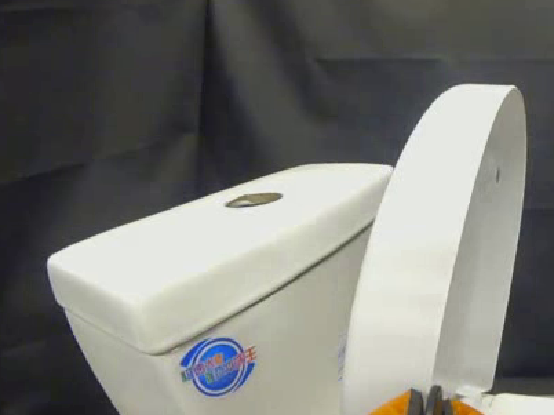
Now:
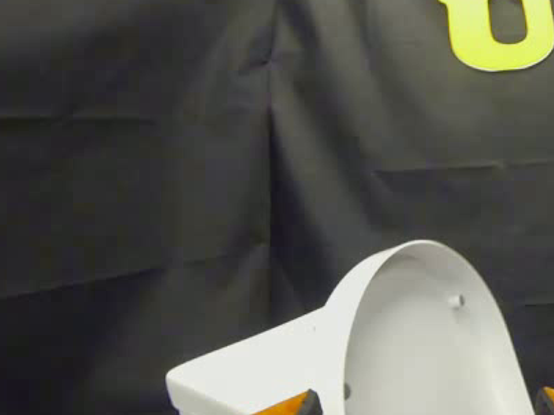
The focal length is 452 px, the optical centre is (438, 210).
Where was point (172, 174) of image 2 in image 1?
[101, 65]
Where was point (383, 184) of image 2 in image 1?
[322, 72]
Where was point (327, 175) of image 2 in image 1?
[261, 67]
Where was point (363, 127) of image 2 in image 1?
[304, 18]
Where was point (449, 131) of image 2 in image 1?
[395, 26]
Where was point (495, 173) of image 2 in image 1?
[439, 70]
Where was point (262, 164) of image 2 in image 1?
[195, 56]
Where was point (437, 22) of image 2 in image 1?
out of view
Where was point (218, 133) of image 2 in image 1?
[152, 22]
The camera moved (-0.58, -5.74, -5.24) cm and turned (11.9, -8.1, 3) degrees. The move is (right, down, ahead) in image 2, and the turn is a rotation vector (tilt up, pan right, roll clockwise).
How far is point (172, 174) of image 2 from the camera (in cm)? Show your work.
In image 1: (101, 65)
Lens distortion: too large to triangulate
Estimated depth ≈ 88.7 cm
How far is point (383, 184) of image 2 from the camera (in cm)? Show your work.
In image 1: (322, 72)
Lens distortion: too large to triangulate
Estimated depth ≈ 116.3 cm
